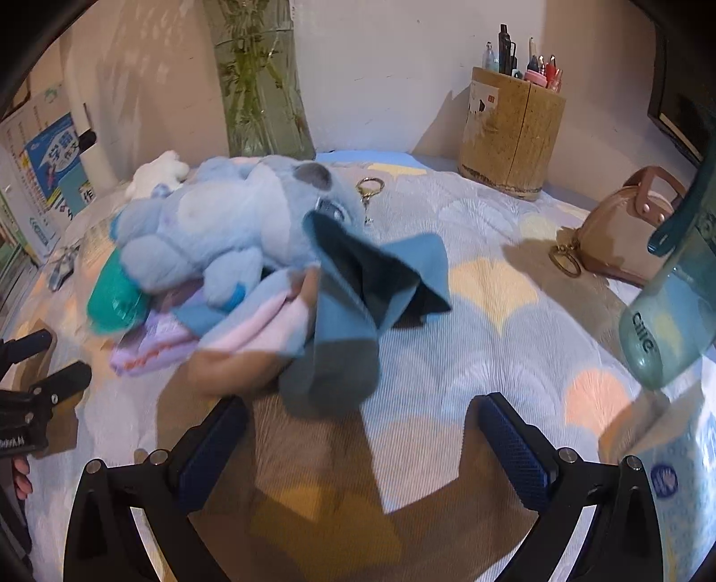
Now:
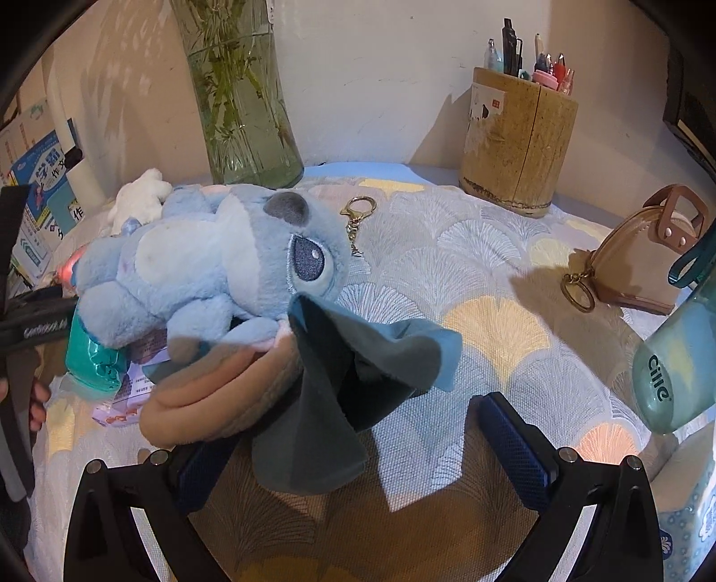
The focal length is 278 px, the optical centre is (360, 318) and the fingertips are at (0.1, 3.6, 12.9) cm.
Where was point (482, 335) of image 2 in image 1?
[477, 289]
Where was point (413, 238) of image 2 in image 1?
[416, 212]
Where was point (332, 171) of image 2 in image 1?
[342, 157]
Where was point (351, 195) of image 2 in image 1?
[361, 176]
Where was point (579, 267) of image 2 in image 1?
[566, 240]
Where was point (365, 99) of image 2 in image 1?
[373, 93]
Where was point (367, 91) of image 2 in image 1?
[375, 86]
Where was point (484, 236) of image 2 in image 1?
[480, 211]
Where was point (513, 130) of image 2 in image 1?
[506, 122]
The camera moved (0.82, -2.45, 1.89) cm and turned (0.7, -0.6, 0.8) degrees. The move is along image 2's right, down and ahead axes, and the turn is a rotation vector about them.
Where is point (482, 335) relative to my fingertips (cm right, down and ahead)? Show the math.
In image 1: (477, 289)
Lens distortion: too large to triangulate
Estimated depth ≈ 12.4 cm
Right of the camera ≈ 5.8 cm
Down from the camera ≈ 0.8 cm
Offset = (right, down, depth) - fingertips = (5.8, 0.8, 12.4) - (0.1, 3.6, 12.9) = (5.7, -2.8, -0.5) cm
Between the fingers? no
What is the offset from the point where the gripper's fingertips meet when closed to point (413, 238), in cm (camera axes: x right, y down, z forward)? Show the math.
In image 1: (416, 212)
Lens distortion: too large to triangulate
Estimated depth ≈ 16.7 cm
Right of the camera ≈ 3.3 cm
Down from the camera ≈ -5.0 cm
Offset = (right, down, depth) - fingertips = (3.3, -5.0, 16.7) - (0.1, 3.6, 12.9) = (3.2, -8.6, 3.8) cm
Between the fingers? no
